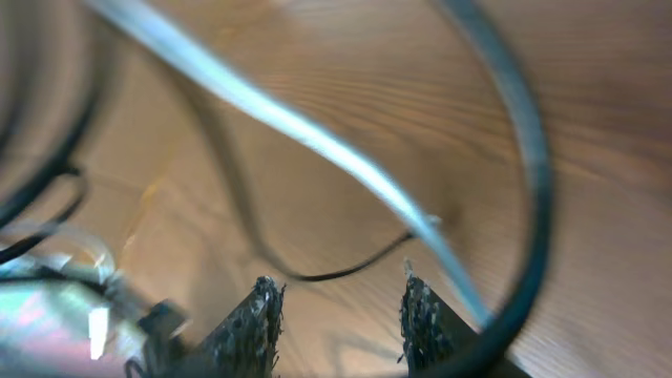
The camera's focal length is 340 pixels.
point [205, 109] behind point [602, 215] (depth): 57.0 cm.
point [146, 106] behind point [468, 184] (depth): 51.2 cm.
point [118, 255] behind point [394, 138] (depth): 47.8 cm.
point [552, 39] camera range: 29.1 cm.
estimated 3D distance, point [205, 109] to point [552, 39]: 70.6 cm.
